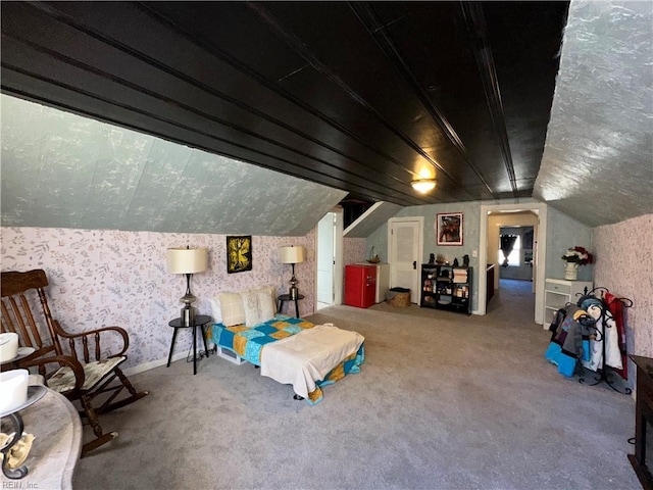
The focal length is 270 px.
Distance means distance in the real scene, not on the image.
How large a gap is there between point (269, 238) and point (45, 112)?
2.94 meters

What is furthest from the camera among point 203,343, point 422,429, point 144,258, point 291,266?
point 291,266

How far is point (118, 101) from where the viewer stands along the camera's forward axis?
5.20 feet

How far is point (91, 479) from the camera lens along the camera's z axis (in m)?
1.63

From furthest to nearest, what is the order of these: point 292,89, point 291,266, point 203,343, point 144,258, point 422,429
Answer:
point 291,266 > point 203,343 > point 144,258 > point 422,429 > point 292,89

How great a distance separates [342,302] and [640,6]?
18.6 ft

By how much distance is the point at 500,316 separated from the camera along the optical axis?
514 centimetres

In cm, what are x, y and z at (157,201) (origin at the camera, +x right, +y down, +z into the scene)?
(-166, -43, 268)

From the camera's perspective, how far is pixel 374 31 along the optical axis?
3.58 feet

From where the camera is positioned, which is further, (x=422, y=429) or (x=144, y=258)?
(x=144, y=258)

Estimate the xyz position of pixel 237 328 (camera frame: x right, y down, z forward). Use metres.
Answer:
(-1.07, 1.00, 3.27)

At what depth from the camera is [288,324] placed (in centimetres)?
348

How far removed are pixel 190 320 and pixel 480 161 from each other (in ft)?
11.7

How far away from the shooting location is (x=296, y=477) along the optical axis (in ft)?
5.48

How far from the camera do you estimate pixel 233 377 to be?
287 cm

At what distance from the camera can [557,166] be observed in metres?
2.55

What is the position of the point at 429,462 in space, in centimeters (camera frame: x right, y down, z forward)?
(67, 142, 177)

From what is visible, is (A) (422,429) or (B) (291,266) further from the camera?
(B) (291,266)

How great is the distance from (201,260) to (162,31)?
2.34 metres

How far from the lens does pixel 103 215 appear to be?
2537 mm

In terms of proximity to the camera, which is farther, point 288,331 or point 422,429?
point 288,331

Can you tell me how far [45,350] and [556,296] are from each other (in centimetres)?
642

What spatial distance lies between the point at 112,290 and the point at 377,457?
2.84 meters
